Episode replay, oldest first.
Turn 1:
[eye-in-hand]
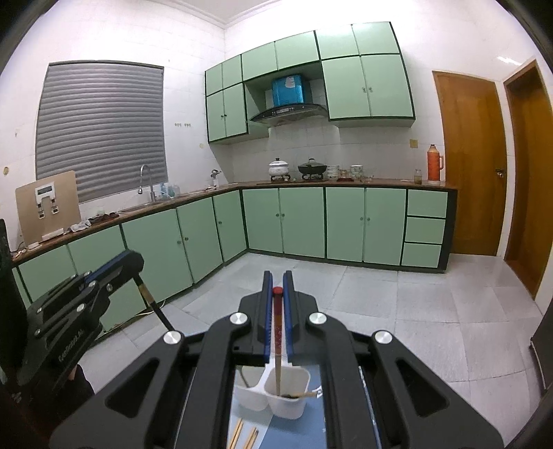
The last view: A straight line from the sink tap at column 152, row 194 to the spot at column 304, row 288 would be 1.62 metres long.
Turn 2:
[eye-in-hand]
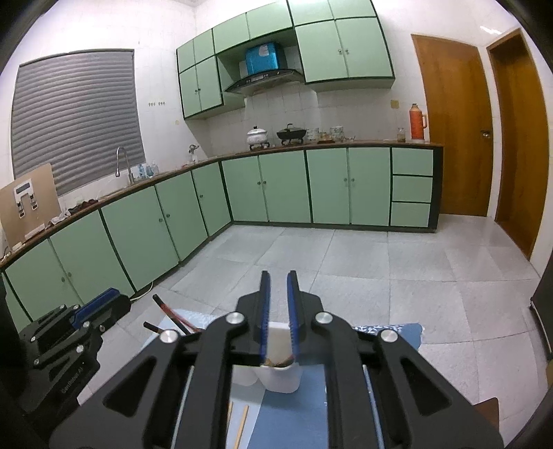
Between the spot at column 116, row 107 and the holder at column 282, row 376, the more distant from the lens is the spot at column 116, row 107.
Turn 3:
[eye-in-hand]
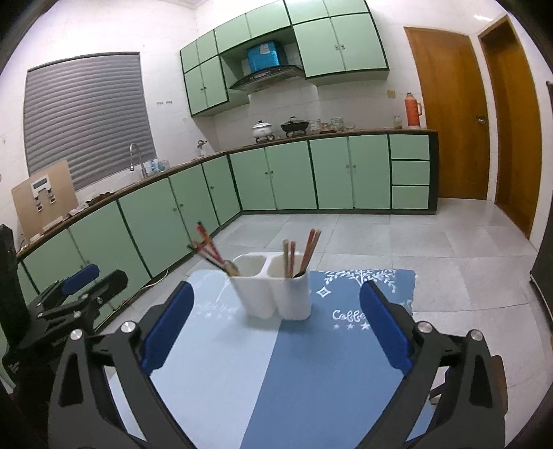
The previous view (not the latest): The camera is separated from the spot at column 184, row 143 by 2.28 metres.
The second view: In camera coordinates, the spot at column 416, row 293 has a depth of 1.02 metres.
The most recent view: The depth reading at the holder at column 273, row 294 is 0.38 metres.
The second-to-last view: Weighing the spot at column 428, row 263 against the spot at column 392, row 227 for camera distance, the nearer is the spot at column 428, row 263.
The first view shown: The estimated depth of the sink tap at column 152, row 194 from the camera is 1.75 metres.
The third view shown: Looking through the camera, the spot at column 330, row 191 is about 1.98 metres away.
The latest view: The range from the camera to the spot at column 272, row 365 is 0.31 metres.
